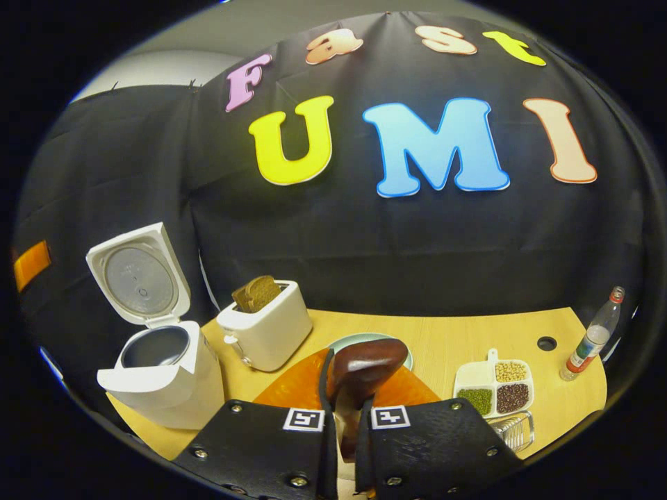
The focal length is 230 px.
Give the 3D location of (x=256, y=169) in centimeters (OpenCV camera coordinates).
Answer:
(-26.0, -30.6, 67.4)

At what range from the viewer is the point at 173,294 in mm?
369

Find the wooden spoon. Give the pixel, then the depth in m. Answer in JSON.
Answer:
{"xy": [362, 371], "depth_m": 0.074}

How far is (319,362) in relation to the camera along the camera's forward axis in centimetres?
11.5

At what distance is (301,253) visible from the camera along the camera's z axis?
27.27 inches

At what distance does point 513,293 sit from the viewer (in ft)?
1.455

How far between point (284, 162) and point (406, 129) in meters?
0.375

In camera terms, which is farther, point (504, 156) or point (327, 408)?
point (504, 156)

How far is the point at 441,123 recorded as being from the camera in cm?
42.5

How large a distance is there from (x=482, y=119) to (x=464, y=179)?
0.675ft

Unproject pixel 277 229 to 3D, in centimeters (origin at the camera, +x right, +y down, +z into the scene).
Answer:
(-18.2, -7.6, 70.5)

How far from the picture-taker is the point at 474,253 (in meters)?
0.476

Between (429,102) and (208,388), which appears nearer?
(208,388)

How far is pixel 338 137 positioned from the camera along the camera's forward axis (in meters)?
0.546

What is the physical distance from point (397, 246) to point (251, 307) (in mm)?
391

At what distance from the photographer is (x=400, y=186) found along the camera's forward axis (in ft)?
1.700

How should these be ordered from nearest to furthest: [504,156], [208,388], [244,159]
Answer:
[208,388] → [504,156] → [244,159]

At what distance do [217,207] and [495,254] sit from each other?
0.951 metres
